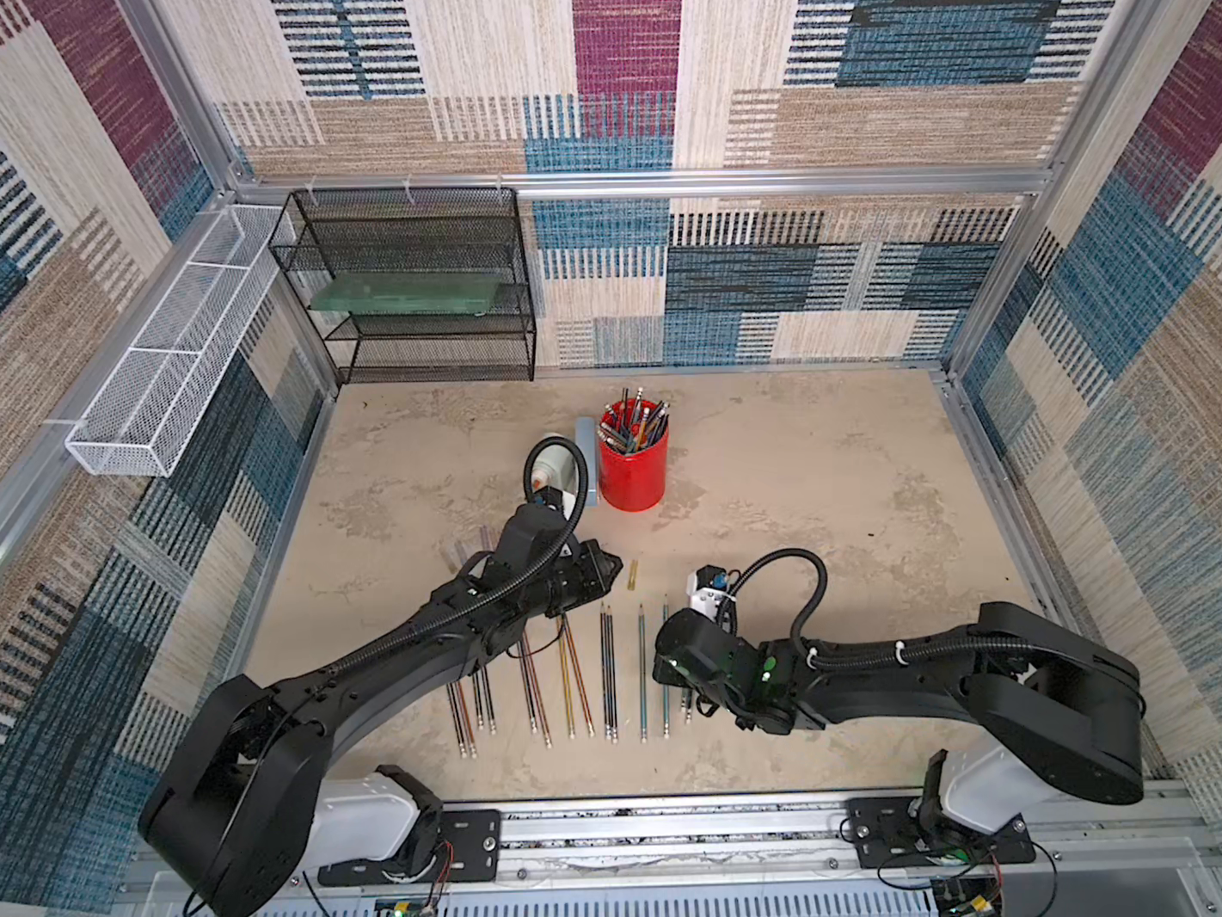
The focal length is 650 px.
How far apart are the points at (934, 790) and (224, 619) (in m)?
0.928
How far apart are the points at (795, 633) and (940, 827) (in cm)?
25.1
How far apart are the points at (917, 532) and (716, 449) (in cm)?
34.0
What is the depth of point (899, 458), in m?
1.104
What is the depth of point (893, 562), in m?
0.981
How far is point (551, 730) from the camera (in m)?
0.832
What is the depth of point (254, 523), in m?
1.016
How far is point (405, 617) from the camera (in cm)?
58.3
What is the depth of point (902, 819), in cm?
76.0
